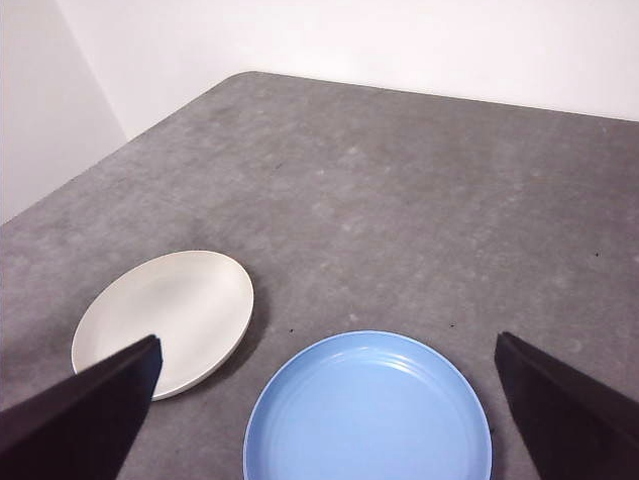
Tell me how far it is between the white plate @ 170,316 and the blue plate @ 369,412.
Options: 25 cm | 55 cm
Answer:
25 cm
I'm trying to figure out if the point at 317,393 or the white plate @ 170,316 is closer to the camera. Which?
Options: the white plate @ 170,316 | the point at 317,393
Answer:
the point at 317,393
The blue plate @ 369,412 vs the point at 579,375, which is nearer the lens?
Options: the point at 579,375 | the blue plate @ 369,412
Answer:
the point at 579,375
